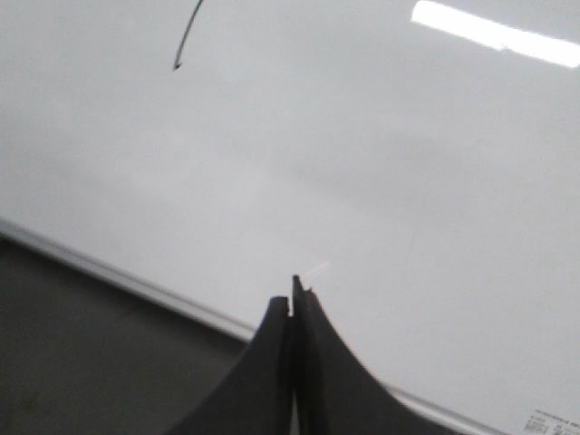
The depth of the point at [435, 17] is 32.6 centimetres.
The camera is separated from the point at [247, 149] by 40.9 centimetres.
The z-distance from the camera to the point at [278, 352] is 8.5 centimetres.
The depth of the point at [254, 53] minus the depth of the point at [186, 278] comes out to -9.4 centimetres.
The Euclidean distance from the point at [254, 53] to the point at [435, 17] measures 14.6 centimetres.
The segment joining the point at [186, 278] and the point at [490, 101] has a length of 33.3 centimetres.
